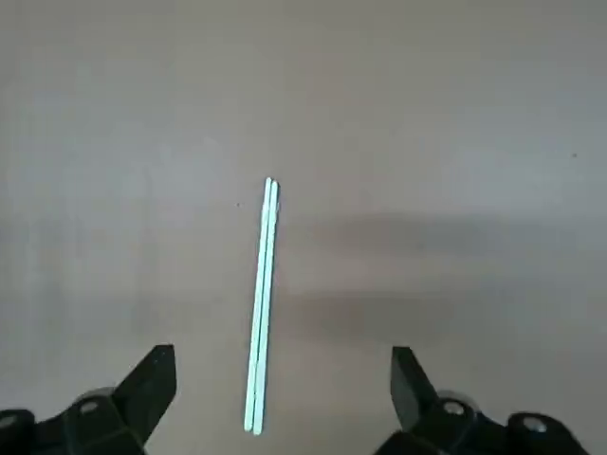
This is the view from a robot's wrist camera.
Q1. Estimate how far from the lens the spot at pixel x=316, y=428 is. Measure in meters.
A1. 0.333 m

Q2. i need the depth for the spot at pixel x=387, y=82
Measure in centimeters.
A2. 31.1 cm

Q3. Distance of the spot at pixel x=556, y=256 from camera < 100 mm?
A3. no

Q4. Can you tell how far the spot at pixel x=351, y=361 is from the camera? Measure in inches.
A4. 12.9 in

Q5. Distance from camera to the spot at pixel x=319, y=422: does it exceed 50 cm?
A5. no

